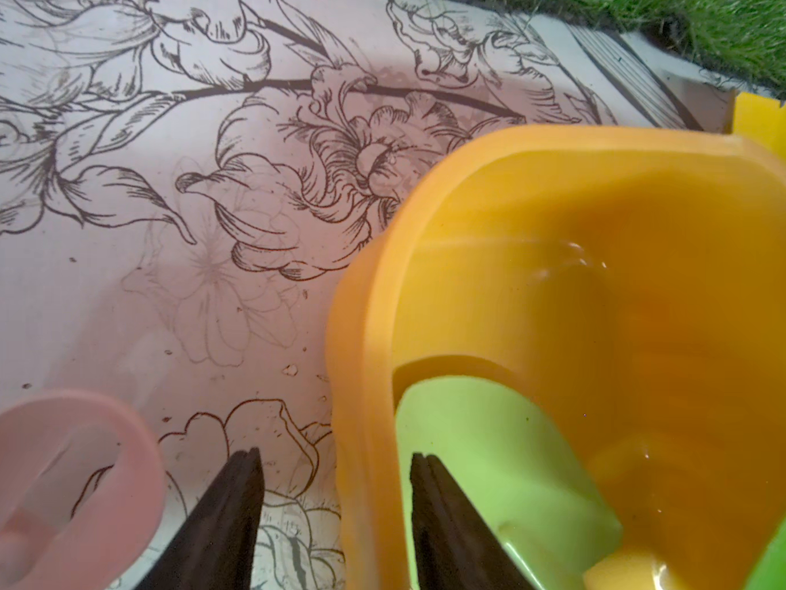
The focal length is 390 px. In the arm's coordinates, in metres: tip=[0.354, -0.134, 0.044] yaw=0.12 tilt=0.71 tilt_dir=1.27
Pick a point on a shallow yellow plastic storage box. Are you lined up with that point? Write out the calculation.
Shallow yellow plastic storage box: pixel (615, 270)
Where the gripper would land if lowered straight down: (341, 475)
Offset right in the image ~ 0.119 m
Offset up in the image ~ 0.054 m
Image right, in the arm's axes = (cos(yaw), sin(yaw)) = (cos(0.12), sin(0.12)) = (0.993, 0.120)
Image up, in the arm's axes = (-sin(yaw), cos(yaw)) = (-0.120, 0.993)
Move = offset right * image right + offset up * image up = 0.119 * (0.993, 0.120) + 0.054 * (-0.120, 0.993) = (0.112, 0.068) m
Target = tip + move = (0.354, -0.134) + (0.112, 0.068) = (0.466, -0.066) m
Length of the move = sqrt(0.112**2 + 0.068**2) = 0.131 m
Lined up (within 0.02 m)? 0.131 >= 0.02, so no
